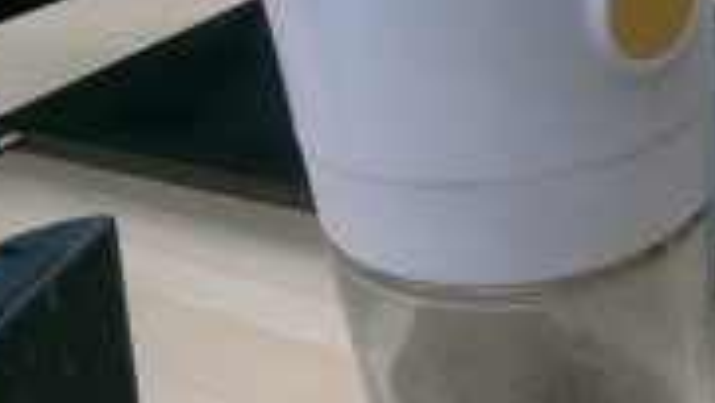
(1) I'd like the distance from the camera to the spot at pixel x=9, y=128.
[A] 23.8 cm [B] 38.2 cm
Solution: [B]
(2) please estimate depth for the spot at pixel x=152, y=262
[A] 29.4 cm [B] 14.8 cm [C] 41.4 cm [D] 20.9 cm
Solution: [A]
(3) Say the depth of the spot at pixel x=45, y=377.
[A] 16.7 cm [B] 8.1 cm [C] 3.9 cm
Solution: [B]
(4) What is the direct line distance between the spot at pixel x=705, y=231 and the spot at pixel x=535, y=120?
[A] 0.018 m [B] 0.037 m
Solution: [B]
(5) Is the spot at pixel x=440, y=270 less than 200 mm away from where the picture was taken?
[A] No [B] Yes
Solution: [B]
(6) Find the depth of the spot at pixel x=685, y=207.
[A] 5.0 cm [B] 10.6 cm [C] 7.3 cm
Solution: [B]
